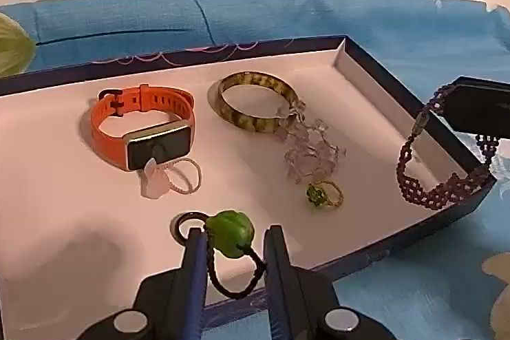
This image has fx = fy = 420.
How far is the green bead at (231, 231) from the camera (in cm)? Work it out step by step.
Actual span ≈ 1.5 cm
Edges: (221, 211), (243, 256)
Span in pixels = √((243 - 221)² + (256 - 211)²) = 50 px
Distance = focal length · actual span / span in pixels = 420 · 1.5 / 50 = 12.6 cm
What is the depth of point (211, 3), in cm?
35.7
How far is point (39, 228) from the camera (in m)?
0.20
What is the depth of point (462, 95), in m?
0.15
